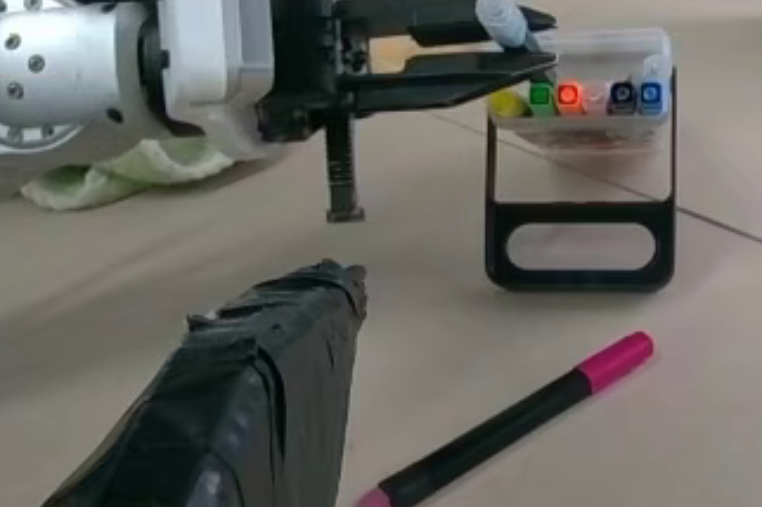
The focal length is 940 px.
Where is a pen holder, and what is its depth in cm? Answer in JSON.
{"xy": [602, 53], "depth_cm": 35.4}
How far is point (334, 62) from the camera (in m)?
0.318
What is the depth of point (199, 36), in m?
0.275
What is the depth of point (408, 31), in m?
0.328
